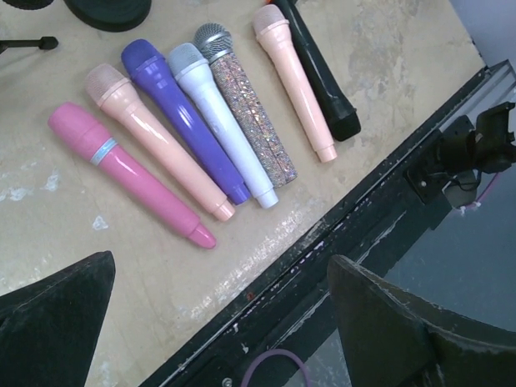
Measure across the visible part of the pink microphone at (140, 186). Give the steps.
Actual size ≈ 22.9 cm
Edge pixels: (56, 108), (207, 248)
Size in pixels = √((207 - 56)² + (248 - 108)²) = 206 px
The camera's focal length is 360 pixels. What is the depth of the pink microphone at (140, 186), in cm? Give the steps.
Depth = focal length × actual size / size in pixels = 360 × 22.9 / 206 = 40.0 cm
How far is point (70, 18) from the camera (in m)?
0.433
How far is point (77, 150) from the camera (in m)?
0.392
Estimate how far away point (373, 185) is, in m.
0.578
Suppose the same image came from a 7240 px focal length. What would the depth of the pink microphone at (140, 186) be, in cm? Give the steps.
Depth = focal length × actual size / size in pixels = 7240 × 22.9 / 206 = 804.8 cm
